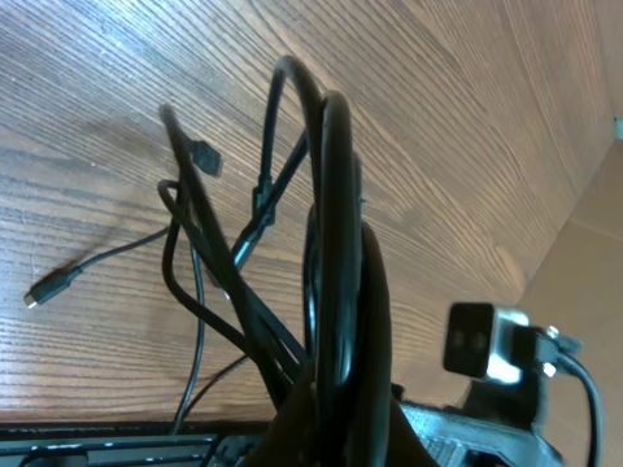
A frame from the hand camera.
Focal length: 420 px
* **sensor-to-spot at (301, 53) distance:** 35.7 centimetres.
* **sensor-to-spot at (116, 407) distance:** 39.0 centimetres.
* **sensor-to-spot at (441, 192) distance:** 55.9 centimetres.
